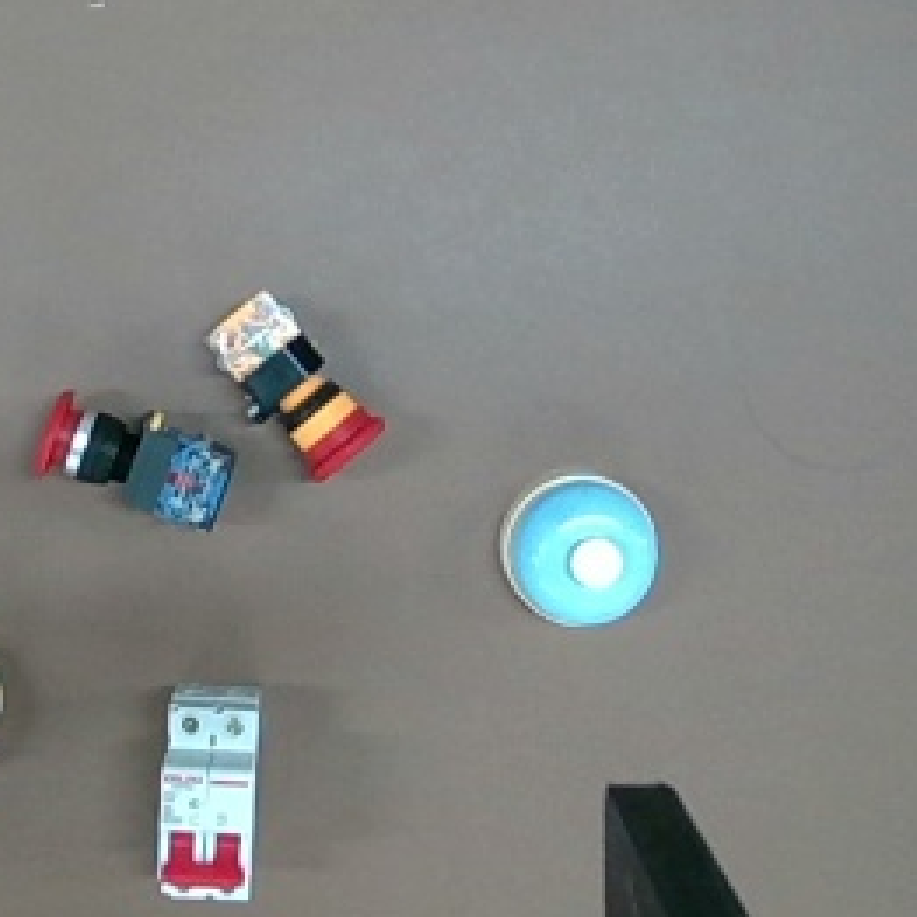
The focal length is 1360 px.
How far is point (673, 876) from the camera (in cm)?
12.6
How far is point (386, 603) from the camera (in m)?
0.576
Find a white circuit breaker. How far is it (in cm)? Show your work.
Pixel: (204, 838)
Edge pixels: (203, 896), (213, 686)
Apparent span = √((213 − 203)² + (896 − 686)²) = 210 px
Real span ≈ 7.9 cm
Depth = focal length × real span ÷ apparent span = 1360 × 7.9 ÷ 210 = 51.2 cm
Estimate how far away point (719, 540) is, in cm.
57.4
